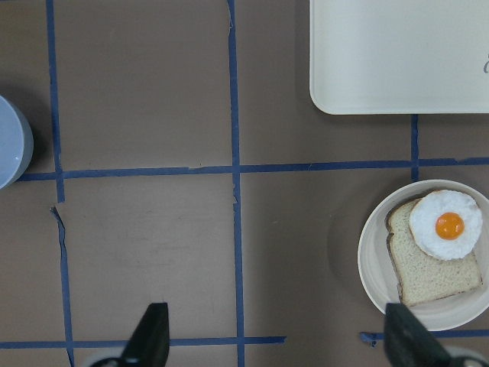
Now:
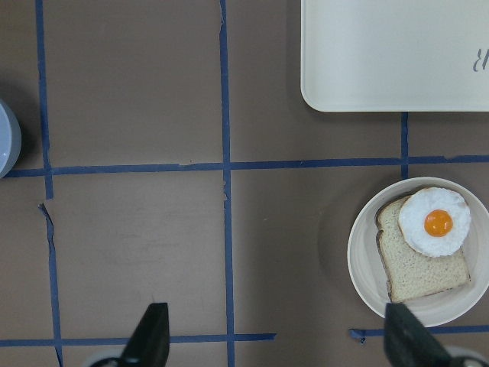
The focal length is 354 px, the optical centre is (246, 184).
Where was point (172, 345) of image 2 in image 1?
[181, 347]
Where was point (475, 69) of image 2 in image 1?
[485, 71]
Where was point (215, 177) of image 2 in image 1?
[224, 180]
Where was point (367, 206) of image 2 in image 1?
[378, 208]
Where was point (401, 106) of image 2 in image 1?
[411, 108]
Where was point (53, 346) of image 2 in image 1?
[64, 348]
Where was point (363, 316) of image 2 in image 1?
[373, 320]
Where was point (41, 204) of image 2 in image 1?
[53, 207]
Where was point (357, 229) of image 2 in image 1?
[367, 232]
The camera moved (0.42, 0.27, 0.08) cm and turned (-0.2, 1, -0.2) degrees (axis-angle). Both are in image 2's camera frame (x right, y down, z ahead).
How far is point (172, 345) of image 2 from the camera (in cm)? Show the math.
Match in image 1: (181, 347)
Lens distortion: small
Corrected for the turn = (181, 347) rotated by (0.2, -1, 0.2) degrees = (174, 346)
Disparity in x = 174 − 172 = 2 px, too small to triangulate
Estimated depth ≈ 49.7 cm
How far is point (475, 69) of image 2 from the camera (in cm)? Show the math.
Match in image 1: (485, 71)
Lens distortion: small
Corrected for the turn = (485, 71) rotated by (0.2, -1, 0.2) degrees = (477, 72)
Disparity in y = 72 − 69 = 3 px, too small to triangulate
Estimated depth ≈ 47.3 cm
